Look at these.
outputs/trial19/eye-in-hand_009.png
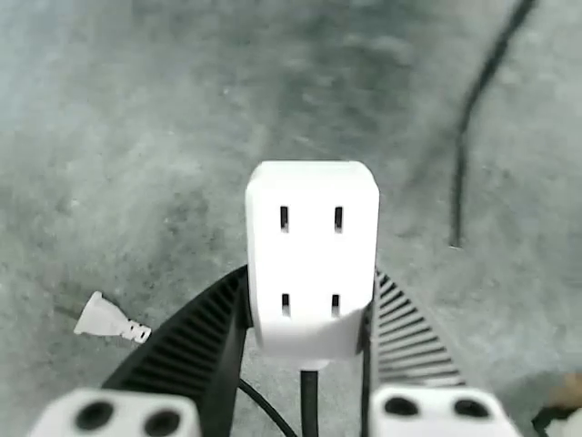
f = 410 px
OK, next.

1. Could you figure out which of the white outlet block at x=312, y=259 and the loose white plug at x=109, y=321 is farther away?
The loose white plug
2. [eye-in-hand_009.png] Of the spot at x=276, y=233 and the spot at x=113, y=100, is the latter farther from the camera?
Yep
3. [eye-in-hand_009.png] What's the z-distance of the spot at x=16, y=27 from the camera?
Roughly 18.0 centimeters
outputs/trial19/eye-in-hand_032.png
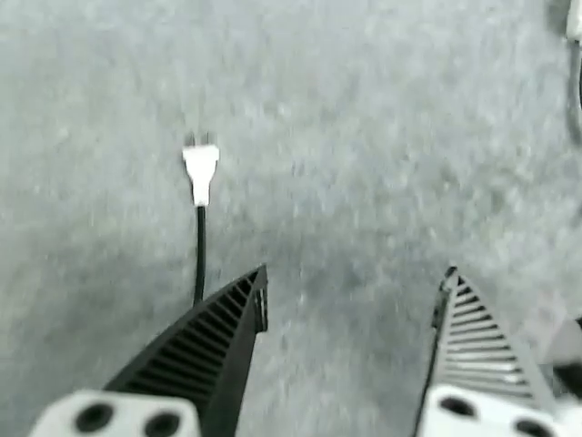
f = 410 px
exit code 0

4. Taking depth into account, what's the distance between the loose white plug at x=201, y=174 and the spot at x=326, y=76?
Roughly 11.4 centimeters
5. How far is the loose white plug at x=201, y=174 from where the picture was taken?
Roughly 28.3 centimeters
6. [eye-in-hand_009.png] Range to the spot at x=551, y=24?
Roughly 16.5 centimeters
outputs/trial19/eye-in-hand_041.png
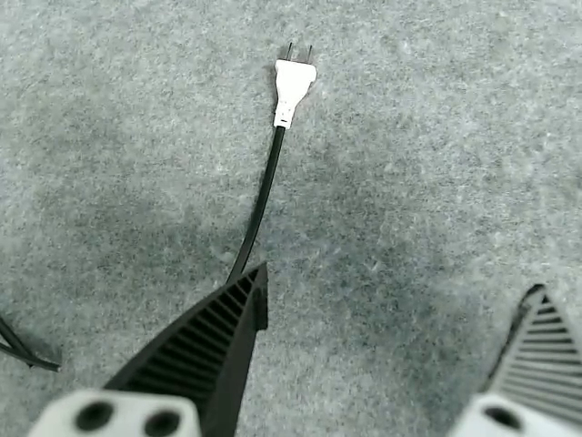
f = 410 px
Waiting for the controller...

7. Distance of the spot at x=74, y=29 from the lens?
Roughly 27.9 centimeters
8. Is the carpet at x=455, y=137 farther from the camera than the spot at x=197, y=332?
Yep
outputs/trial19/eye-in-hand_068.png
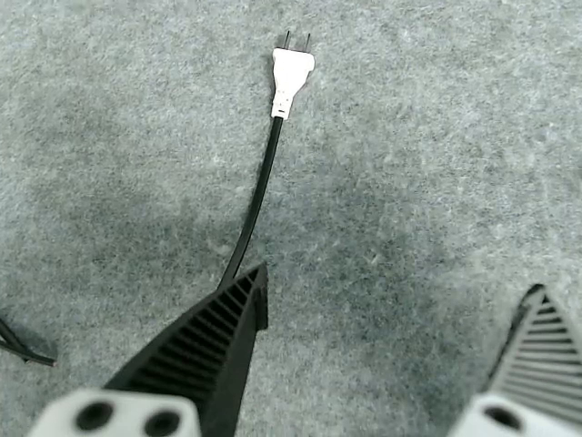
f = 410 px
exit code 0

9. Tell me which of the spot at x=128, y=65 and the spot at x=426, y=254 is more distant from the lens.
The spot at x=128, y=65
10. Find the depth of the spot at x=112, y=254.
Roughly 23.0 centimeters
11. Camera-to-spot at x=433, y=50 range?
Roughly 23.8 centimeters
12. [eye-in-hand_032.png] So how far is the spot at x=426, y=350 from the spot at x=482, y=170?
Roughly 11.4 centimeters
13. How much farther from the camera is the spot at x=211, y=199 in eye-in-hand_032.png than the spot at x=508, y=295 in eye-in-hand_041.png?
7.7 centimeters
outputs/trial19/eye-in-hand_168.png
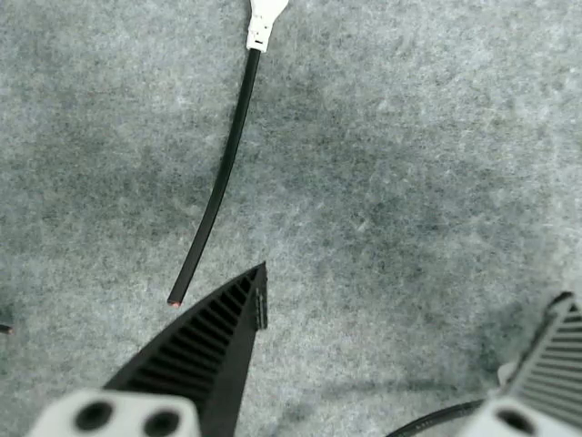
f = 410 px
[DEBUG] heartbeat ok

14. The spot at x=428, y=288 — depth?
Roughly 19.0 centimeters
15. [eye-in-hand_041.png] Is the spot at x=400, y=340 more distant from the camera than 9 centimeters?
Yep
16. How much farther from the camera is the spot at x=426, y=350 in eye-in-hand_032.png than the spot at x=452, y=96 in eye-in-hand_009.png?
5.3 centimeters
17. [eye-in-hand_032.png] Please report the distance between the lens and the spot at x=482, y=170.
Roughly 25.6 centimeters
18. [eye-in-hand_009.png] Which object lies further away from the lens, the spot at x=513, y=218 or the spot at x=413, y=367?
The spot at x=513, y=218
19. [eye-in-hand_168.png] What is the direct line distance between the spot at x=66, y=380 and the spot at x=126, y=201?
Roughly 9.1 centimeters
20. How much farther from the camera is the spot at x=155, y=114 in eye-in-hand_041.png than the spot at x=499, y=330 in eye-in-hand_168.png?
6.6 centimeters
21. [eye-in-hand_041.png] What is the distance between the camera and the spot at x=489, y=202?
Roughly 21.8 centimeters
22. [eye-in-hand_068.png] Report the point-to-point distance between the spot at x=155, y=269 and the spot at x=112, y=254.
Roughly 2.7 centimeters
